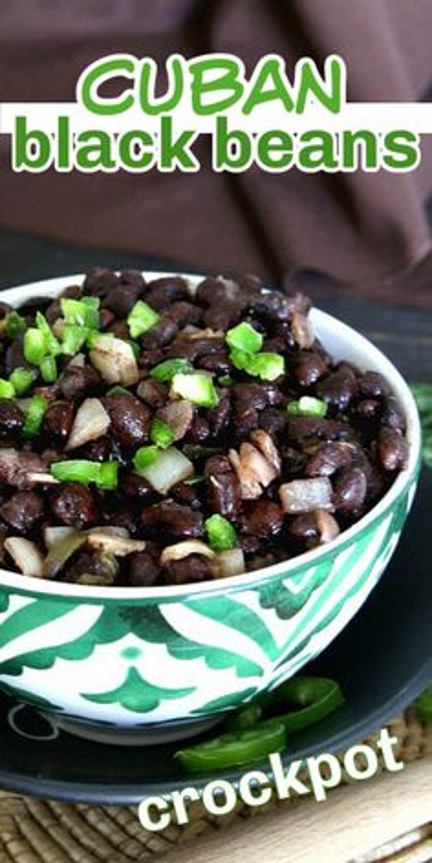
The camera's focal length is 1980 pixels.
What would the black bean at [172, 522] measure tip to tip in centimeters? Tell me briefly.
1.5cm.
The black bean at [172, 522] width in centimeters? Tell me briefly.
Roughly 0.9cm.
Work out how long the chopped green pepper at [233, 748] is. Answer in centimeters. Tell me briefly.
I make the chopped green pepper at [233, 748] about 2.8cm.
